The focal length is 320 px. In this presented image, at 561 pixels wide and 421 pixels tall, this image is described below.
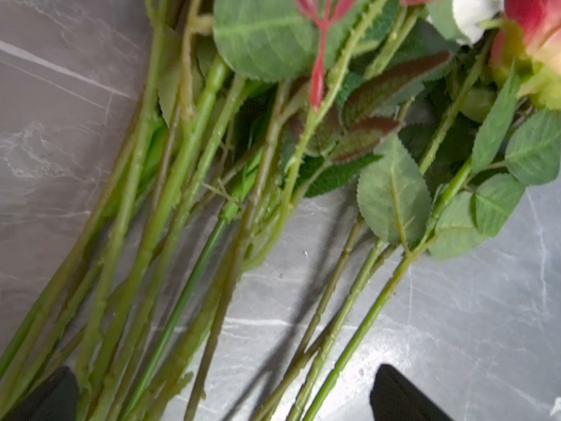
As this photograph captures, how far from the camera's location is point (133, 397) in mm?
152

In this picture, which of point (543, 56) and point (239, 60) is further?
point (543, 56)

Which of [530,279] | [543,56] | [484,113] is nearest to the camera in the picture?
[543,56]

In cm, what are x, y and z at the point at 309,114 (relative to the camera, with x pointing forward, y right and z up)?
(10.5, 0.8, 2.9)

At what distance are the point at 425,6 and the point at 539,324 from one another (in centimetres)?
20.0

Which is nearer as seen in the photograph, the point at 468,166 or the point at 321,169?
the point at 321,169

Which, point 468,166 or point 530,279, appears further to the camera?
point 530,279

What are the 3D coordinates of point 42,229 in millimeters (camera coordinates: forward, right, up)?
(153, -126, -10)

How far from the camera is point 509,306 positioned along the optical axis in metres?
0.232

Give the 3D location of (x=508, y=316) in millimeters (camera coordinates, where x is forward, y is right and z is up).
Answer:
(231, 138, -61)

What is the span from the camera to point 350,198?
8.16 inches

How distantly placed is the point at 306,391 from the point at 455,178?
5.12 inches

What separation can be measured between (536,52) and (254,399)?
0.732 feet

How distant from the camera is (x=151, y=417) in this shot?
0.483ft

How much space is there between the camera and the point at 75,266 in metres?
0.150

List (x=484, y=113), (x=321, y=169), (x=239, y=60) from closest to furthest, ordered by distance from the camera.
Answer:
(x=239, y=60)
(x=321, y=169)
(x=484, y=113)

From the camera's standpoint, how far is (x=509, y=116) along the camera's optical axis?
19.4 cm

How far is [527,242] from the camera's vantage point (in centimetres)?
24.2

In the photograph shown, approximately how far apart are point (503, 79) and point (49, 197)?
25.8 centimetres

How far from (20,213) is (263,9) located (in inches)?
6.13

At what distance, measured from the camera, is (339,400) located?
192 millimetres

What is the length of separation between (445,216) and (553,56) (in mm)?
89

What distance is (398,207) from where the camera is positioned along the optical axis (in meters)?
0.181
